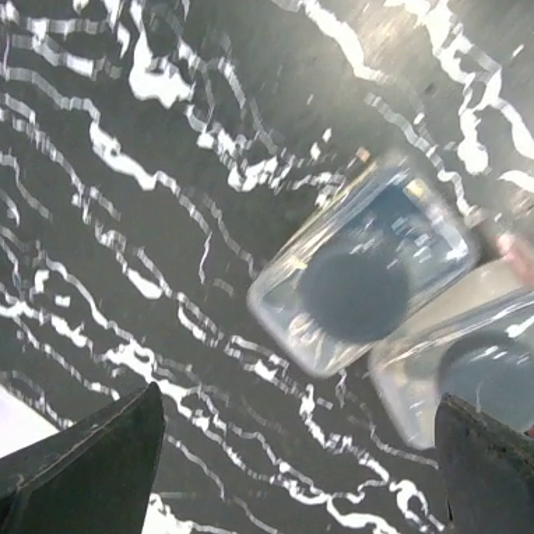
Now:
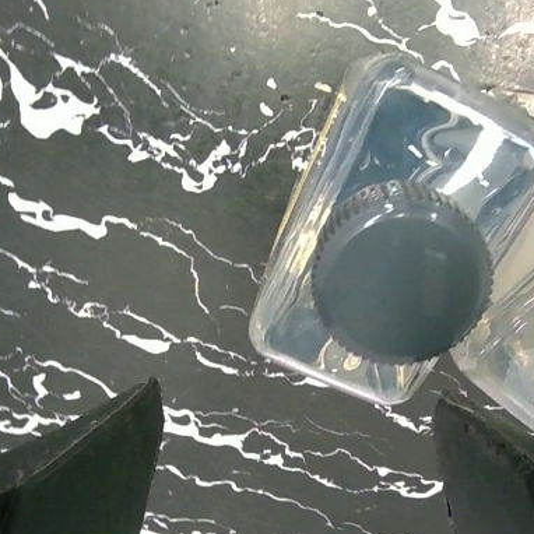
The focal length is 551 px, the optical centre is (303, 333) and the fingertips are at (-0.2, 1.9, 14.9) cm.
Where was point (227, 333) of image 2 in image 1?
[210, 302]
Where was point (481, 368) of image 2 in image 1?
[384, 376]
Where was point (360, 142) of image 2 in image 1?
[366, 203]
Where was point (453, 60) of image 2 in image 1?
[462, 177]
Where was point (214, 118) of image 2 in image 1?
[276, 137]
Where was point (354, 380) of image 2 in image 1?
[304, 353]
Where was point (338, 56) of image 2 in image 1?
[384, 137]
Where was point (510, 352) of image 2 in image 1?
[406, 371]
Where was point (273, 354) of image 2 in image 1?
[261, 311]
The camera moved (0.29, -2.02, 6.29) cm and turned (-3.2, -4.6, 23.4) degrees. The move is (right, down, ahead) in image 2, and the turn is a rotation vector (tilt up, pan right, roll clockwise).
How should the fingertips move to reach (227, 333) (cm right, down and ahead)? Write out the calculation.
Match in image 1: (210, 302)
Lens distortion: small
Without the rotation = (210, 302) rotated by (3.2, 4.6, -23.4) degrees = (243, 303)
Shift in y = 303 - 333 = -30 px
Pixels from centre = 303 - 333 = -30 px
Depth = (focal length * move down - pixels from centre * move ahead) / shift = (551 * (-2.02) - (-30) * 6.29) / (-30) = (-1113.02 - (-188.7)) / (-30) = -924.32 / (-30) = 30.8 cm
Right of the camera = (x - centre x) * depth / focal length = (227 - 303) * 30.8 / 551 = -4.2 cm
Down from the camera = (y - centre y) * depth / focal length = (333 - 333) * 30.8 / 551 = 0.0 cm
From the fingertips = (right, down, depth) - fingertips = (-4.2, 0.0, 30.8) - (-0.2, 1.9, 14.9) = (-4.0, -1.9, 15.9) cm
Between the fingers? no
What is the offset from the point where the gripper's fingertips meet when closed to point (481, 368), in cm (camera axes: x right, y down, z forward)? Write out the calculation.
Match in image 1: (384, 376)
Lens distortion: small
Without the rotation = (384, 376) rotated by (3.2, 4.6, -23.4) degrees = (433, 301)
Shift in y = 301 - 368 = -67 px
Pixels from centre = 301 - 333 = -32 px
Depth = (focal length * move down - pixels from centre * move ahead) / shift = (551 * (-2.02) - (-32) * 6.29) / (-67) = (-1113.02 - (-201.28)) / (-67) = -911.74 / (-67) = 13.6 cm
Right of the camera = (x - centre x) * depth / focal length = (481 - 303) * 13.6 / 551 = 4.4 cm
Down from the camera = (y - centre y) * depth / focal length = (368 - 333) * 13.6 / 551 = 0.9 cm
From the fingertips = (right, down, depth) - fingertips = (4.4, 0.9, 13.6) - (-0.2, 1.9, 14.9) = (4.6, -1.0, -1.3) cm
Between the fingers? maybe
